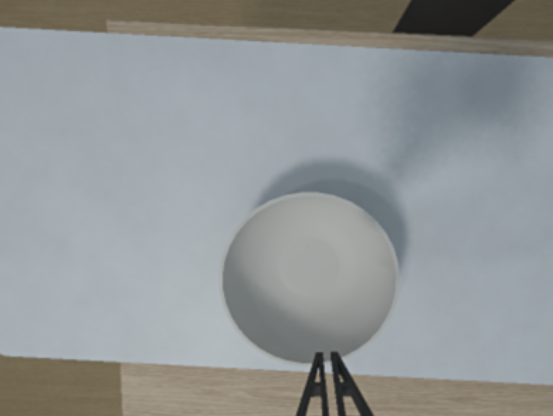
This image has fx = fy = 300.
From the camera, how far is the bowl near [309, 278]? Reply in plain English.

The bowl near [309, 278] sits 11.4 inches from the camera.

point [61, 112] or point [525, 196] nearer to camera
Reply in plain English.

Comparing how far point [61, 112] and point [525, 196] are from the camera, the nearer is point [525, 196].

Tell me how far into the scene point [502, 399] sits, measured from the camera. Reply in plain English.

From the lens, point [502, 399] is about 11.2 inches away.

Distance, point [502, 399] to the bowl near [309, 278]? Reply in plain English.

The real-world distance between point [502, 399] and the bowl near [309, 278] is approximately 9.6 inches.

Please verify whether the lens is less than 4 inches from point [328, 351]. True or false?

false

